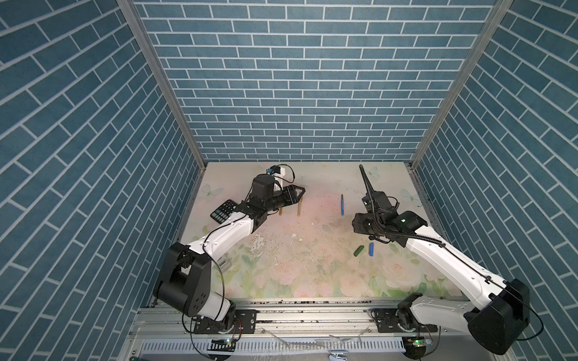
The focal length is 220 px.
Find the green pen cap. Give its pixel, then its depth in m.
(360, 248), 0.919 m
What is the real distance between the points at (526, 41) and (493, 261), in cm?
69.9
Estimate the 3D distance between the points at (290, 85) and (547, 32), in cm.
78.3
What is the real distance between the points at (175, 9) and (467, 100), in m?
1.12
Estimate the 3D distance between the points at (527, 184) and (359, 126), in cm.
64.6
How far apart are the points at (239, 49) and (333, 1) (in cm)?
36.4
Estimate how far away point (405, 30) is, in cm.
77.9
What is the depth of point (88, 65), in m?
0.59
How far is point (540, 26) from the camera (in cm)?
61.9
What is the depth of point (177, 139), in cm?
104.4
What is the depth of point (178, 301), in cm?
43.4
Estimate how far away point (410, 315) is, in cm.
65.4
